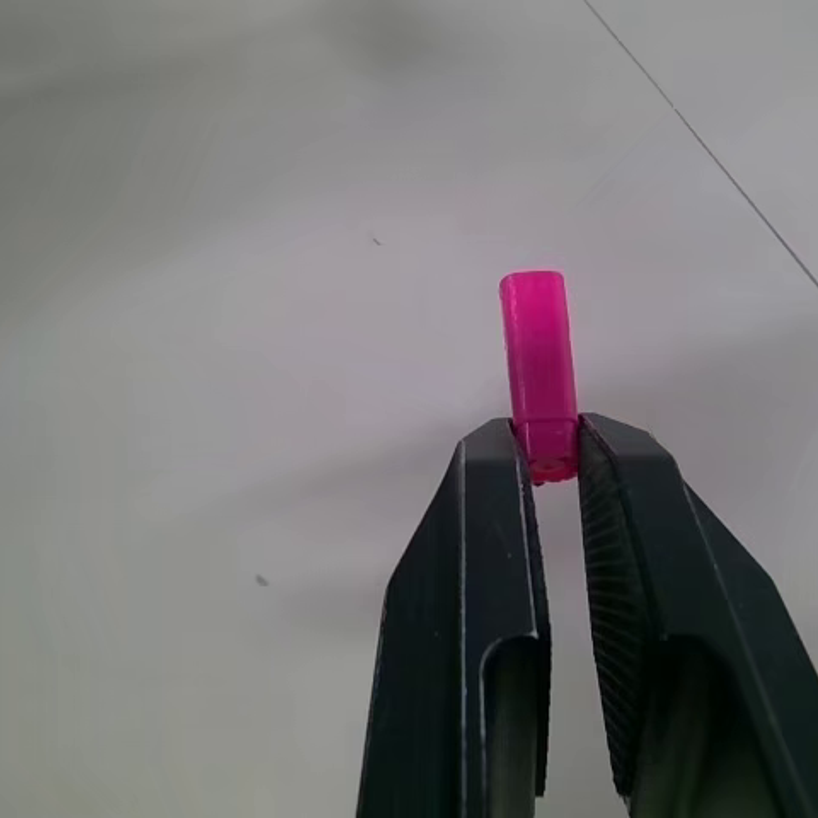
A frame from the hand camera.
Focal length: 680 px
the pink cap at (532, 297) size along longest axis (m) = 0.032
the pink cap at (532, 297) distance from lens (m) = 0.101
